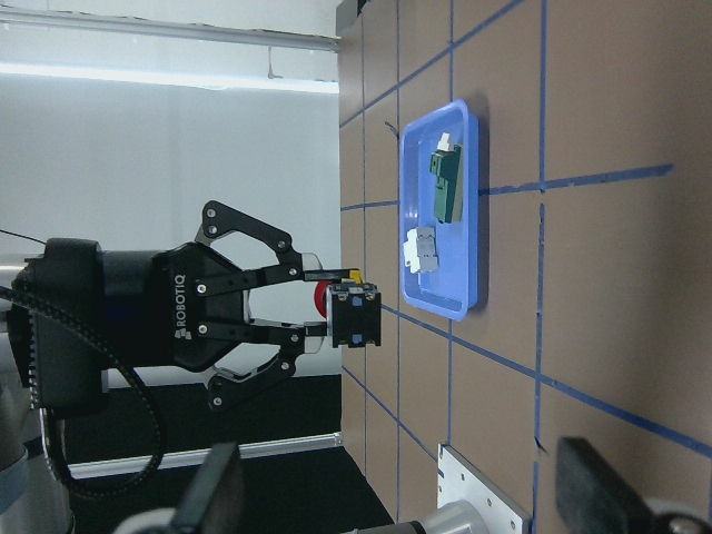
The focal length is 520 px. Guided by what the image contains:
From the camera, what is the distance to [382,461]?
48.82 inches

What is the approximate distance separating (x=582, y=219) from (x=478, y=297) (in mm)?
247

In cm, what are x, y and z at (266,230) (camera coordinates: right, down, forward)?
(-5.9, -2.3, 33.1)

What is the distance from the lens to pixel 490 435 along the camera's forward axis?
76.9 cm

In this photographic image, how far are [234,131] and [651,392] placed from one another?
230.8 centimetres

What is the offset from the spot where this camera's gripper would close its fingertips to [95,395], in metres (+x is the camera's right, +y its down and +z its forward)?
(-0.146, 0.008, 0.104)

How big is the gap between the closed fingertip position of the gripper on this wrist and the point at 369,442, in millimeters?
1225

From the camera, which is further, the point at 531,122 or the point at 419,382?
the point at 419,382

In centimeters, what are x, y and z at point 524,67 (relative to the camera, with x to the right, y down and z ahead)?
(21.3, -25.6, 66.3)

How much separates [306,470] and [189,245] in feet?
5.802

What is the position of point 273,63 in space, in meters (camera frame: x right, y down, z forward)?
(-0.410, -0.979, 2.493)

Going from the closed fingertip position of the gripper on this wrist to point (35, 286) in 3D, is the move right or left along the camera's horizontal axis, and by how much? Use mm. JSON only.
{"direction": "left", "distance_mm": 164}

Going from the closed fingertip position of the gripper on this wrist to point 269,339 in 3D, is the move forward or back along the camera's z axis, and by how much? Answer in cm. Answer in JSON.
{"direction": "forward", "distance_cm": 17.0}

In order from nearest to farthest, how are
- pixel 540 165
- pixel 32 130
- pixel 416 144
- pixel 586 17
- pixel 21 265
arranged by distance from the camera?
pixel 21 265, pixel 586 17, pixel 540 165, pixel 416 144, pixel 32 130

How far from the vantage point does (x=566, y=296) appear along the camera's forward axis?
1.964 feet

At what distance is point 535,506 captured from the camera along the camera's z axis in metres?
0.665

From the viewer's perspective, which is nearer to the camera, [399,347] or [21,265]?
[21,265]

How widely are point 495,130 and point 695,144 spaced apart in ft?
1.056

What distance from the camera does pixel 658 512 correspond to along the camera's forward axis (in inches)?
19.05

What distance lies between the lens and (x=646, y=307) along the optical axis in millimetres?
491

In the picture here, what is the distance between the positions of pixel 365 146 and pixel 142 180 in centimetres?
150.9

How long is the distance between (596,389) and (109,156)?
2.367 m

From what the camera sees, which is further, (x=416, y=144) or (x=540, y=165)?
(x=416, y=144)

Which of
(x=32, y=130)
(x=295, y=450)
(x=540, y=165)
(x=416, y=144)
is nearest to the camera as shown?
(x=540, y=165)

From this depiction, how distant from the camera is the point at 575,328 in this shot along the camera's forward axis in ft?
1.921

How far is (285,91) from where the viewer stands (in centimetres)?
252.2

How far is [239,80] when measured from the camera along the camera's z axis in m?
2.444
